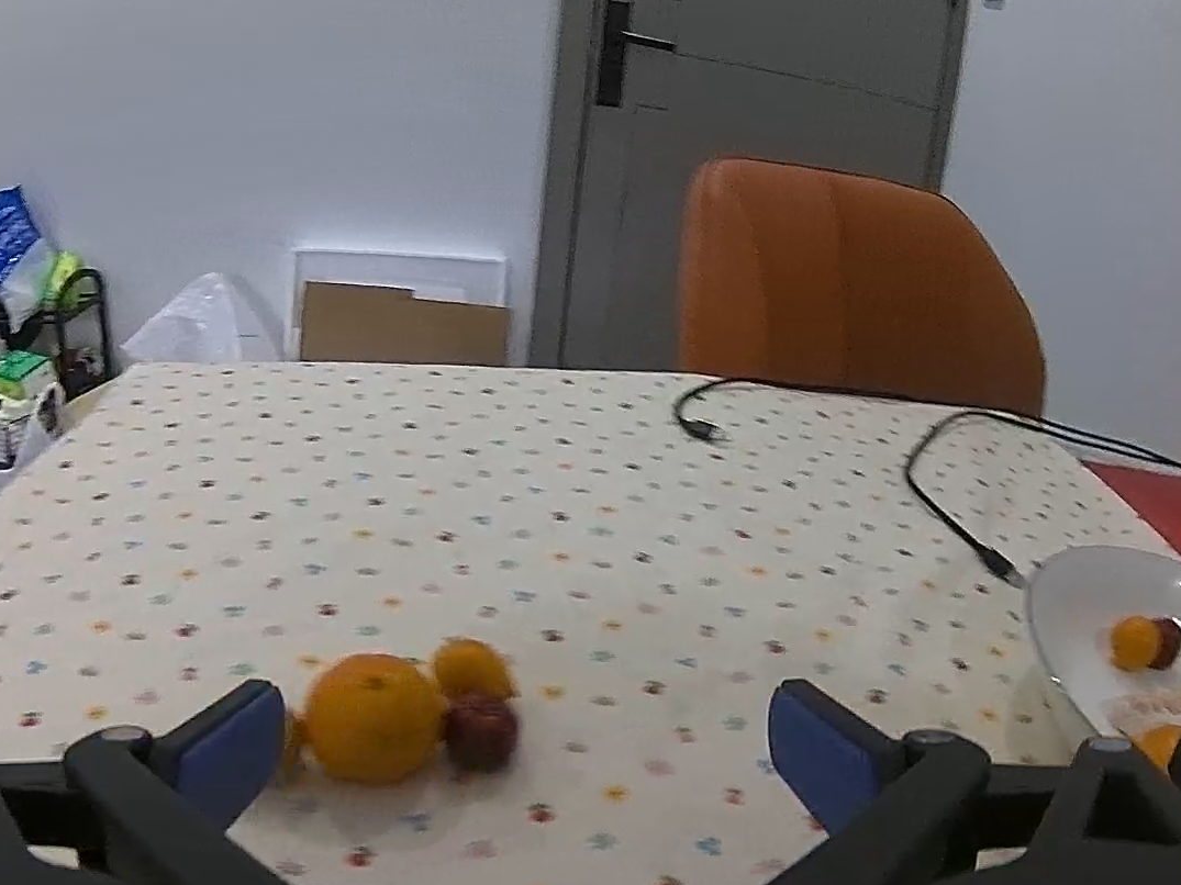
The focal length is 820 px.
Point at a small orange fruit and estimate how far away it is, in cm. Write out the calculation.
Pixel: (371, 716)
Edges: (306, 709), (440, 728)
Size in pixels = sqrt((440 - 306)**2 + (728 - 709)**2) = 135 px
Actual size ~ 4.0 cm
Depth = focal length * actual size / size in pixels = 820 * 4.0 / 135 = 24.3 cm
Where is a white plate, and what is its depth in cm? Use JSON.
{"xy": [1085, 587], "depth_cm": 31.8}
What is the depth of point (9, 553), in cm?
31.6
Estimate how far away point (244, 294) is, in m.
1.676
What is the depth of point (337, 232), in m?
1.626
